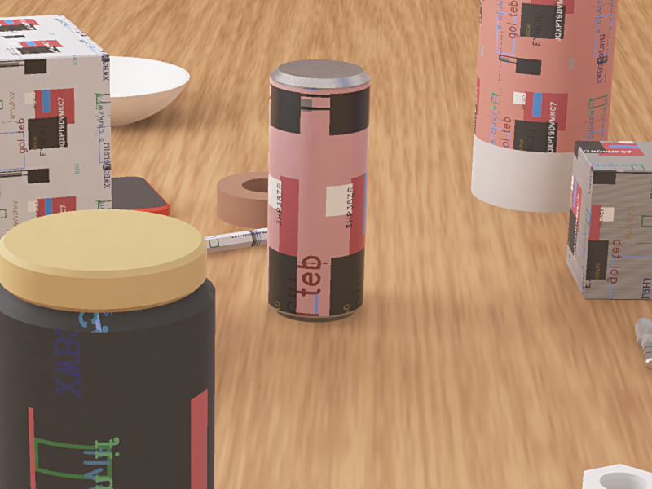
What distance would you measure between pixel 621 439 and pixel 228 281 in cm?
28.2

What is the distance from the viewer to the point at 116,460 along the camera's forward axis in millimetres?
636

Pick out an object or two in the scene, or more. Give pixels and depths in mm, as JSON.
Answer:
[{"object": "can", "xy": [317, 189], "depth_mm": 964}]

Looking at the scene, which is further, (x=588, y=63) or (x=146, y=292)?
(x=588, y=63)

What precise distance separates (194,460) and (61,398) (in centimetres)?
5.6

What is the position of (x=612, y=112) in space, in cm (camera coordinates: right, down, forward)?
(22.5, -10.4, 145.2)

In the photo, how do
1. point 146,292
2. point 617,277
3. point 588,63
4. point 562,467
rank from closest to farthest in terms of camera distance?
point 146,292, point 562,467, point 617,277, point 588,63

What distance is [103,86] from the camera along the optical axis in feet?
2.846

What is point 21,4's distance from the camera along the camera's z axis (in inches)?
71.03

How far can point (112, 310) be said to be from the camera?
0.622 m

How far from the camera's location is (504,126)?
1.184 meters

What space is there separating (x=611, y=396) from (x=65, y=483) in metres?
0.352

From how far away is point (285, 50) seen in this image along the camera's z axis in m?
1.634

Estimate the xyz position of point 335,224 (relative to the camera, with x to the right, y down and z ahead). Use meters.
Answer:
(0.005, -0.011, 0.972)

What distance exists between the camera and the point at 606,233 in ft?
3.360

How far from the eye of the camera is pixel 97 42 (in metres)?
1.646

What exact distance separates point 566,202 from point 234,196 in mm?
217

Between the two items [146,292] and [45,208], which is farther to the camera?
[45,208]
